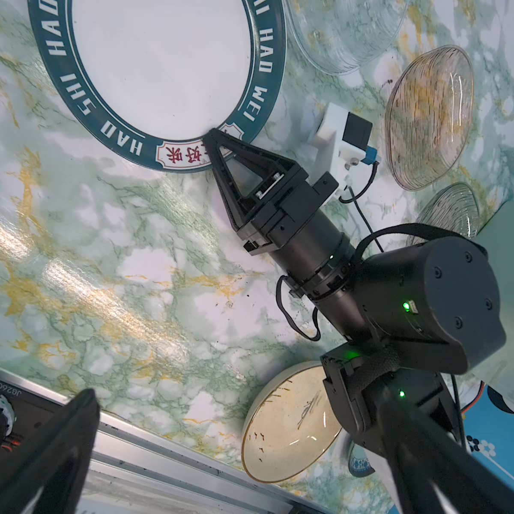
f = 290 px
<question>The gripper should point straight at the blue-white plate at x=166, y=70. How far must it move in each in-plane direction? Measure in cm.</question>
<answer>left by 5.3cm / up by 9.9cm</answer>
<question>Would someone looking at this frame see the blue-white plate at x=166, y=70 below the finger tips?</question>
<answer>no</answer>
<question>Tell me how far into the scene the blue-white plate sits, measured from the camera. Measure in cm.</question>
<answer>22.8cm</answer>
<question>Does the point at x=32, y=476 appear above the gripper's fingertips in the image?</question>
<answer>no</answer>
